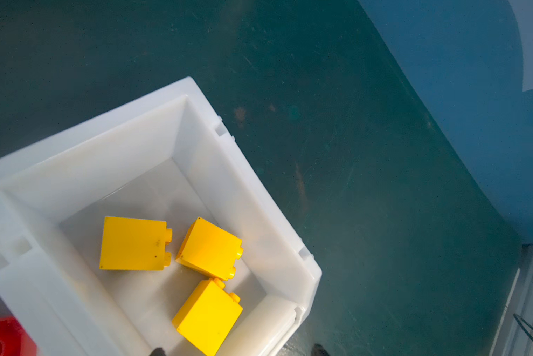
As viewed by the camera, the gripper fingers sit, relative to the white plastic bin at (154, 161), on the right.
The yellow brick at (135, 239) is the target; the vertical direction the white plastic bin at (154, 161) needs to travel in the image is down.
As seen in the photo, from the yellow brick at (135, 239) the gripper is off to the right.
